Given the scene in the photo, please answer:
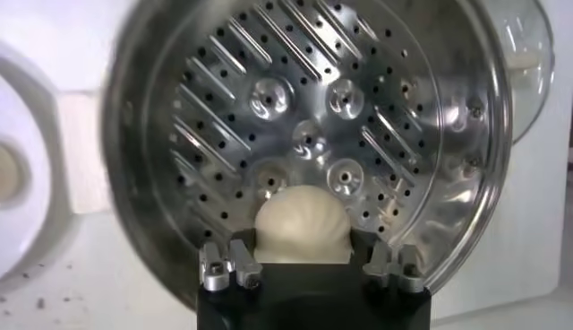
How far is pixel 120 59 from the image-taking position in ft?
0.572

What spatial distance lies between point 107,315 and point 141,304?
0.146 feet

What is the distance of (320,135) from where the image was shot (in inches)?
10.71

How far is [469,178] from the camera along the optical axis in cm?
25.7

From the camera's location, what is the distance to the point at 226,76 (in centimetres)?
24.7

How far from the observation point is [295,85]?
0.261m

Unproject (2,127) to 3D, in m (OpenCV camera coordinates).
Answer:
(-0.328, -0.044, 0.333)

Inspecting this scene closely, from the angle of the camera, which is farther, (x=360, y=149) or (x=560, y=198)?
(x=560, y=198)

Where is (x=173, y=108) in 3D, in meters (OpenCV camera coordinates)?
(-0.096, -0.048, 0.240)

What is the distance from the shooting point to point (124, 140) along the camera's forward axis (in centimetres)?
19.8

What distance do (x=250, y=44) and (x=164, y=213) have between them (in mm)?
158

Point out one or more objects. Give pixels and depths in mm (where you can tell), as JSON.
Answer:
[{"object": "perforated tray", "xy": [295, 108], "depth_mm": 264}, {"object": "baozi", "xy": [302, 226]}]

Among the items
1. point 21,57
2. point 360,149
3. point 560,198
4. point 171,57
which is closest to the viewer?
point 171,57

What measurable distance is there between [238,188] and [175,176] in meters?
0.054

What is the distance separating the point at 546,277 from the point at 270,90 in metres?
0.652

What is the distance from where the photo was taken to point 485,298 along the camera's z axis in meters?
0.531

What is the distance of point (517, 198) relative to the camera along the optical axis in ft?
1.693

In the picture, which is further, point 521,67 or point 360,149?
point 521,67
